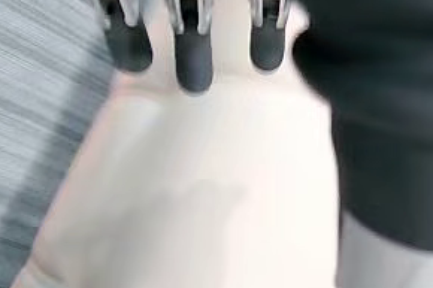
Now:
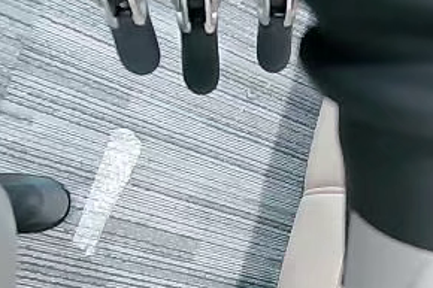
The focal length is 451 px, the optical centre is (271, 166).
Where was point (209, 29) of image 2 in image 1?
on the gripper
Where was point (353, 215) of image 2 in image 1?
on the gripper
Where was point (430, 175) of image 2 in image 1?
on the gripper
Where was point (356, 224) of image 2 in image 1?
on the gripper
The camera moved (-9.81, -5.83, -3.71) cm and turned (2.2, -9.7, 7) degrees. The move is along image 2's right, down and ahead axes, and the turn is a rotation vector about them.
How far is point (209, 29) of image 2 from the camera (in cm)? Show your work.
Match in image 1: it moves with the camera, so can't triangulate
Estimated depth ≈ 16.7 cm
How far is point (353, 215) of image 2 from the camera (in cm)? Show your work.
Match in image 1: it moves with the camera, so can't triangulate
Estimated depth ≈ 7.2 cm
